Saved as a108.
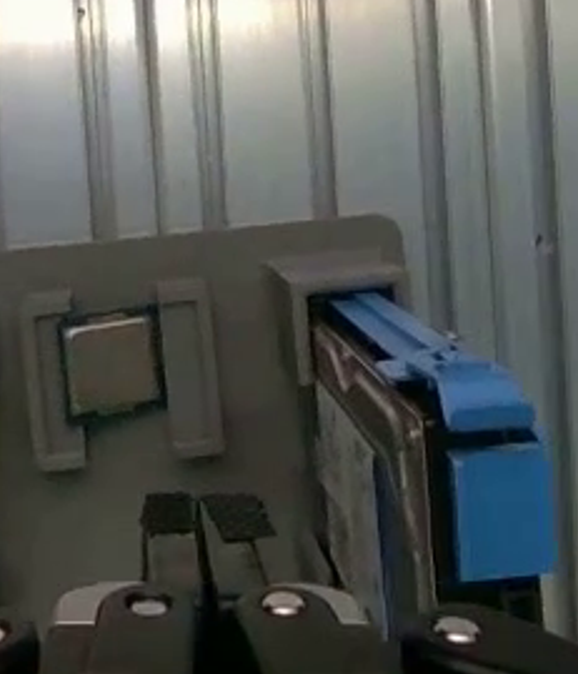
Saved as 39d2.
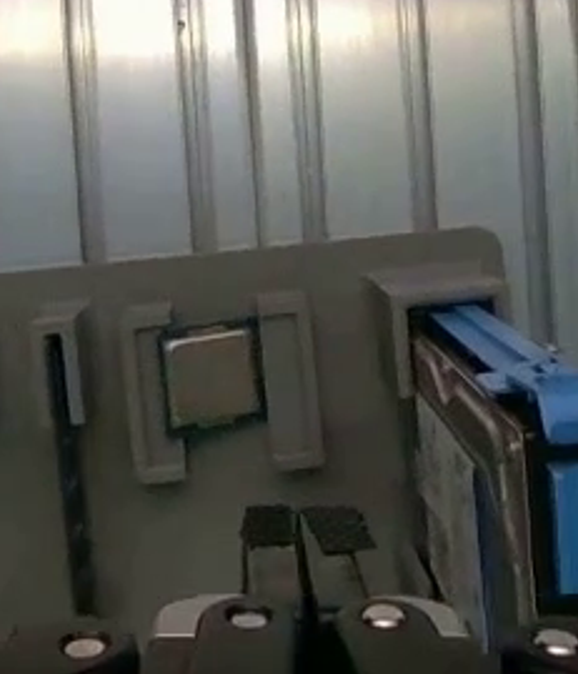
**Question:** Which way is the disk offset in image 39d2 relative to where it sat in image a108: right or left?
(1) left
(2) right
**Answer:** 2

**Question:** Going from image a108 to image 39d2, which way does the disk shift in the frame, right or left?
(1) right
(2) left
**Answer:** 1

